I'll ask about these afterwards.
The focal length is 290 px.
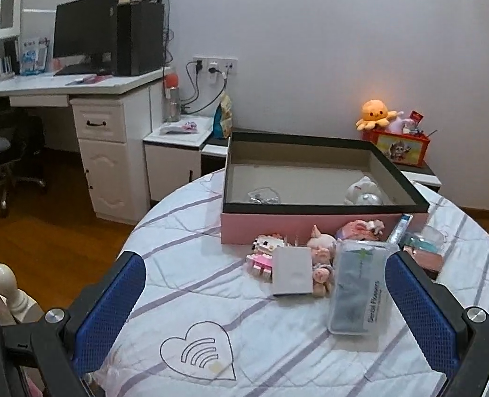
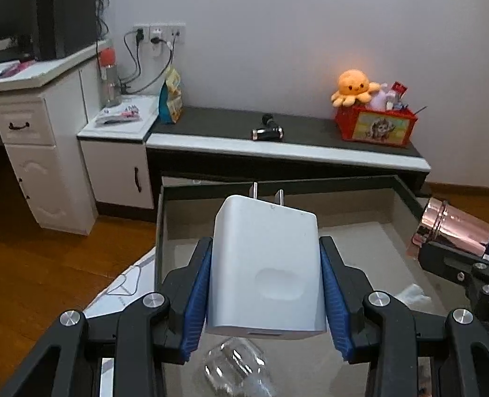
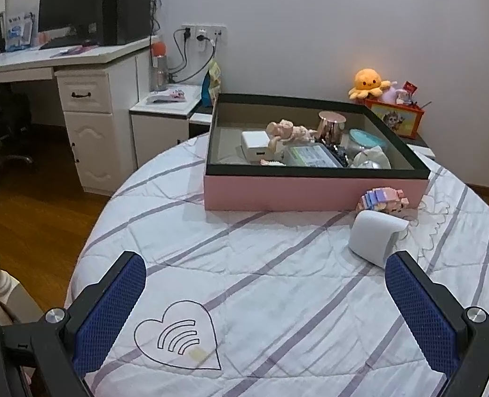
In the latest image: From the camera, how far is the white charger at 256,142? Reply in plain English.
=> The distance from the camera to the white charger at 256,142 comes out to 40 cm.
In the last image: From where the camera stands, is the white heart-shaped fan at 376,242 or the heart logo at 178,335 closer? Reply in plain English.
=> Comparing the white heart-shaped fan at 376,242 and the heart logo at 178,335, the smaller distance from the camera belongs to the heart logo.
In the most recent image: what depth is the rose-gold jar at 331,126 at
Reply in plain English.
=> The rose-gold jar at 331,126 sits 42 cm from the camera.
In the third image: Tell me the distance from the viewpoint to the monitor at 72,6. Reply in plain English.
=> Relative to the camera, the monitor at 72,6 sits at a depth of 113 cm.
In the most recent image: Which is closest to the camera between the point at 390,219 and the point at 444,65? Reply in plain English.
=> Of the point at 390,219 and the point at 444,65, the lower depth value goes to the point at 390,219.
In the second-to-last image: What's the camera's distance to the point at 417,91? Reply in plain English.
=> The photo places the point at 417,91 at a depth of 119 cm.
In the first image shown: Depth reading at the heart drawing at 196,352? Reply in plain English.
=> The heart drawing at 196,352 appears at a camera distance of 23 cm.
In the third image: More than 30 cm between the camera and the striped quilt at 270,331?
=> No
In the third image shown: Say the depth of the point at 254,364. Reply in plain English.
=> The distance between the lens and the point at 254,364 is 19 cm.
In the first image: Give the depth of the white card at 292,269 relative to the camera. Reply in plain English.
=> The depth of the white card at 292,269 is 29 cm.
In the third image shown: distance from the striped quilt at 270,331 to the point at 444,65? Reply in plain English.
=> Taking depth into account, the striped quilt at 270,331 and the point at 444,65 are 167 cm apart.
